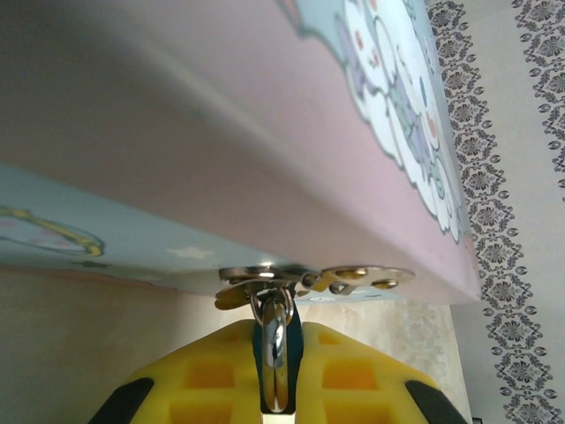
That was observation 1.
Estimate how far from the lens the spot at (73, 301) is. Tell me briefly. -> 78 mm.
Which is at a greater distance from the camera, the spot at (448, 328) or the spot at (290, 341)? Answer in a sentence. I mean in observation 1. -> I'd go with the spot at (448, 328).
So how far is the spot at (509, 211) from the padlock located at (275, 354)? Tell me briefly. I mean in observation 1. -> Close to 598 mm.
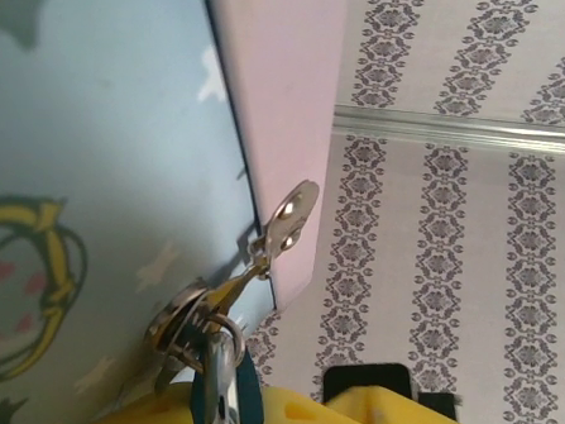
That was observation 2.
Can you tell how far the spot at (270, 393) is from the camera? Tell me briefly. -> Roughly 85 mm from the viewpoint.
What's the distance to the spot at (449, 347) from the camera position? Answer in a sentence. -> The spot at (449, 347) sits about 762 mm away.
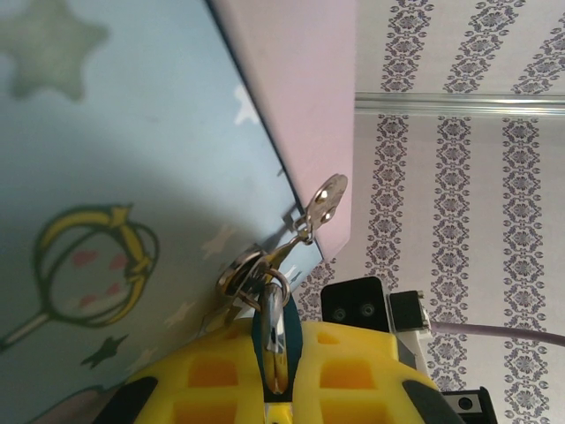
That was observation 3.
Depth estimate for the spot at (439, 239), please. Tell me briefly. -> Around 730 mm.
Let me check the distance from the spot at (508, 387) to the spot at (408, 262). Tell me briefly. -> Roughly 282 mm in a straight line.
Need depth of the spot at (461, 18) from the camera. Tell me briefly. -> Around 590 mm.
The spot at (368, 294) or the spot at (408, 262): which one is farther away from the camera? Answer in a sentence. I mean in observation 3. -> The spot at (408, 262), it's more distant.
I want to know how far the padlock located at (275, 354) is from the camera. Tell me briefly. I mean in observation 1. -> Estimated at 66 mm.
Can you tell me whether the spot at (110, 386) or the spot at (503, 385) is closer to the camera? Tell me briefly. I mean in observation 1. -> Going with the spot at (110, 386).
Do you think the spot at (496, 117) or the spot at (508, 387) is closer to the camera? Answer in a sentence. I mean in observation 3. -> It looks like the spot at (508, 387) is nearer.
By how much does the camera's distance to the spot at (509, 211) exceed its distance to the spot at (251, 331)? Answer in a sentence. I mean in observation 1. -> The spot at (509, 211) sits 456 mm further back.
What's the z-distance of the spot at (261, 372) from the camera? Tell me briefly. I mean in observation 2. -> 751 mm or so.
